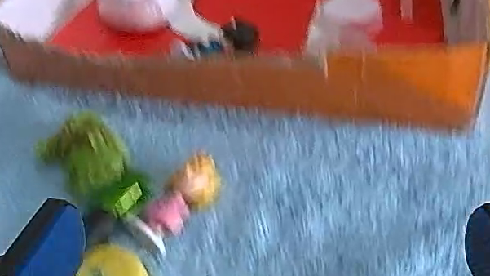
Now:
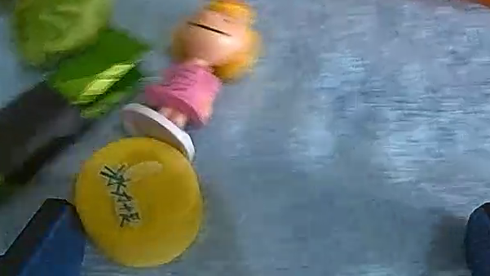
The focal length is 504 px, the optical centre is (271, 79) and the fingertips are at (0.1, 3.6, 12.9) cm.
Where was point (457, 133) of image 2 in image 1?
[355, 211]
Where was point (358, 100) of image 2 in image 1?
[289, 198]
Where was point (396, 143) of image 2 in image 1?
[318, 225]
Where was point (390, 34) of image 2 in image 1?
[307, 154]
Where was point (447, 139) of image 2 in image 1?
[348, 215]
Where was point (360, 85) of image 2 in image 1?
[290, 189]
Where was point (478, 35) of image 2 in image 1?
[369, 144]
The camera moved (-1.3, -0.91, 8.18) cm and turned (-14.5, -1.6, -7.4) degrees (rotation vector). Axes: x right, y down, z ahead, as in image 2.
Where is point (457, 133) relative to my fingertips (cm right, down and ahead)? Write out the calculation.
Same point in image 1: (355, 211)
Lens distortion: large, but it mostly cancels out here
With the camera's turn undone = (355, 211) rotated by (14.5, 1.6, 7.4) degrees = (357, 91)
Disparity in x = 357 - 457 = -100 px
Pixels from centre = 357 - 271 = 86 px
Depth = (focal length × move right - pixels from centre × move ahead) / disparity = (504 × (-1.3) - 86 × 8.18) / (-100) = (-655.2 - 703.48) / (-100) = -1358.68 / (-100) = 13.6 cm
Right of the camera ≈ 5.3 cm
Down from the camera ≈ 1.5 cm
Offset = (right, down, depth) - fingertips = (5.3, 1.5, 13.6) - (0.1, 3.6, 12.9) = (5.2, -2.1, 0.7) cm
Would the fingertips close on that exact spot? no
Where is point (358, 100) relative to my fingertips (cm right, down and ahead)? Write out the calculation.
Same point in image 1: (289, 198)
Lens distortion: small
With the camera's turn undone = (289, 198) rotated by (14.5, 1.6, 7.4) degrees = (296, 71)
Disparity in x = 296 - 358 = -62 px
Pixels from centre = 296 - 271 = 25 px
Depth = (focal length × move right - pixels from centre × move ahead) / disparity = (504 × (-1.3) - 25 × 8.18) / (-62) = (-655.2 - 204.5) / (-62) = -859.7 / (-62) = 13.9 cm
Right of the camera = (x - centre x) × depth / focal length = (358 - 271) × 13.9 / 504 = 2.4 cm
Down from the camera = (y - centre y) × depth / focal length = (100 - 79) × 13.9 / 504 = 0.6 cm
Offset = (right, down, depth) - fingertips = (2.4, 0.6, 13.9) - (0.1, 3.6, 12.9) = (2.3, -3.0, 1.0) cm
Would the fingertips close on that exact spot? no
